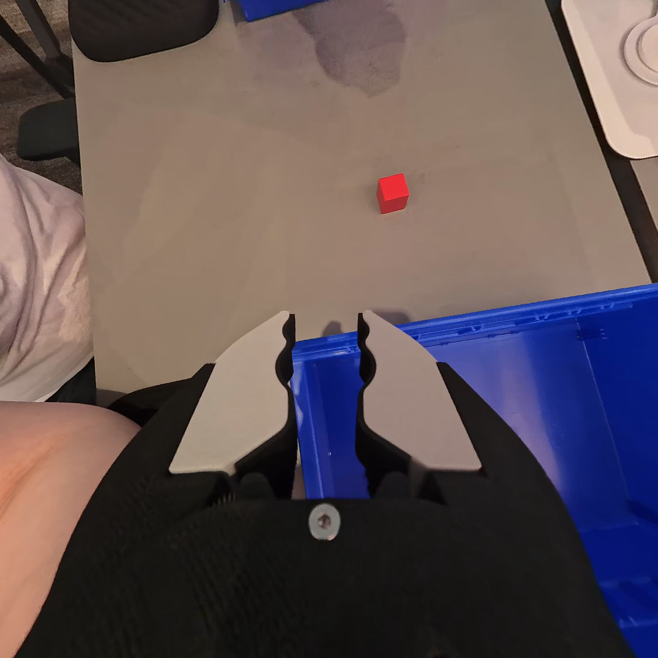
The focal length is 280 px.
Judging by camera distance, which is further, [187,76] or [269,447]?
[187,76]

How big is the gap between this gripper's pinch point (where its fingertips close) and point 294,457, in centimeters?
7.9

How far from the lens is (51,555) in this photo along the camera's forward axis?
17.4cm

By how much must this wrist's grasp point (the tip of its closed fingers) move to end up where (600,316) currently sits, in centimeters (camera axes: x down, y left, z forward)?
(-0.5, -24.3, 10.1)

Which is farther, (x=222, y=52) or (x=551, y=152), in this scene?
(x=222, y=52)

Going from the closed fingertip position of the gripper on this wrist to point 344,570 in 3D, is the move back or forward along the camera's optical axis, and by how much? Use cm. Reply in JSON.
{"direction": "back", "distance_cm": 10.1}

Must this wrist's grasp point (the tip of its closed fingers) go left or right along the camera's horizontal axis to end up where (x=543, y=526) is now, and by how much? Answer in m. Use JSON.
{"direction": "right", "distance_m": 0.042}

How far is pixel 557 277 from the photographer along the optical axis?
11.01 inches

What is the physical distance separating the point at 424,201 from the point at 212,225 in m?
0.23

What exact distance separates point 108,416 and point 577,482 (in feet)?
1.39

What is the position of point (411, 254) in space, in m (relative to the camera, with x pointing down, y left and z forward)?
(-0.079, -0.088, 0.292)

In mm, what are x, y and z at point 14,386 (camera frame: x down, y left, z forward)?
(74, 402, 353)

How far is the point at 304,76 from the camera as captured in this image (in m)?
0.33

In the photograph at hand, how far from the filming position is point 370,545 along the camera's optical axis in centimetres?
4.7

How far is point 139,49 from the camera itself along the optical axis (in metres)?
0.34

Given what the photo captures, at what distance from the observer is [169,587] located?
43 mm

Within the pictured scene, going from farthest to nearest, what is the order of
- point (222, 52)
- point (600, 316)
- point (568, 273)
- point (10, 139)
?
point (10, 139) → point (222, 52) → point (568, 273) → point (600, 316)

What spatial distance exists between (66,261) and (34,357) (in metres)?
0.13

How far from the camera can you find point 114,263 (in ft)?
1.02

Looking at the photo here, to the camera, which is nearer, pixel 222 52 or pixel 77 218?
pixel 222 52

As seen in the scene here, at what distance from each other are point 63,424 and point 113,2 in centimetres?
48.9

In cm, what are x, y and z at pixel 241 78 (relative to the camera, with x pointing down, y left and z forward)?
(-30.2, 10.6, 33.3)

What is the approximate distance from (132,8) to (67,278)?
0.34m

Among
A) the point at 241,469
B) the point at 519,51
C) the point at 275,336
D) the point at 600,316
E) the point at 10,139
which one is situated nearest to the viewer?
the point at 241,469

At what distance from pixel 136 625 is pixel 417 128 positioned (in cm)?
40.2

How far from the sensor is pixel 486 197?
0.969 feet

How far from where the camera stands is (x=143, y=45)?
0.34 meters
